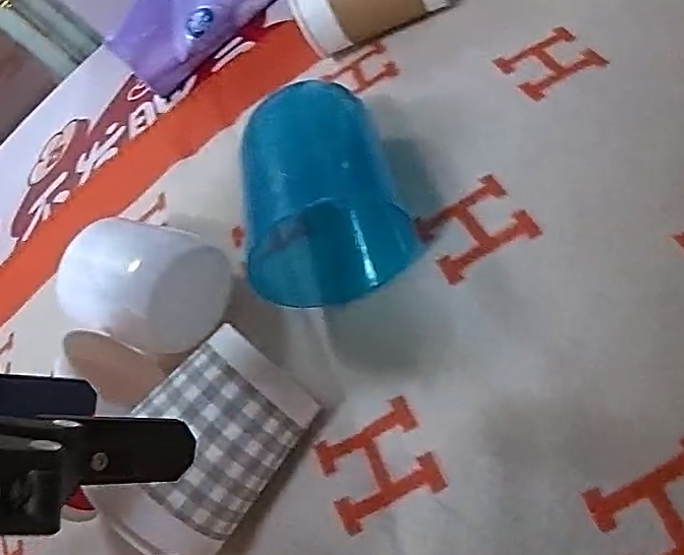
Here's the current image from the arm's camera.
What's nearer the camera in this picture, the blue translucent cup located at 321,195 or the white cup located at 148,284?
That's the blue translucent cup.

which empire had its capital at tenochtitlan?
the aztec empire

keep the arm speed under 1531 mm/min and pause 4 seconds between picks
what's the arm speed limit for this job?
the arm speed has to stay under 1531 mm/min.

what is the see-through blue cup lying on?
a patterned cloth

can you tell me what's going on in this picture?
several cups are lying on a patterned cloth, with a dark gripper reaching in from the left and a purple package near the top.

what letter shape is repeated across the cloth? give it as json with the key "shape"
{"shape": "h"}

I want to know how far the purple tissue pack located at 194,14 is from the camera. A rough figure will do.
19 inches from the camera.

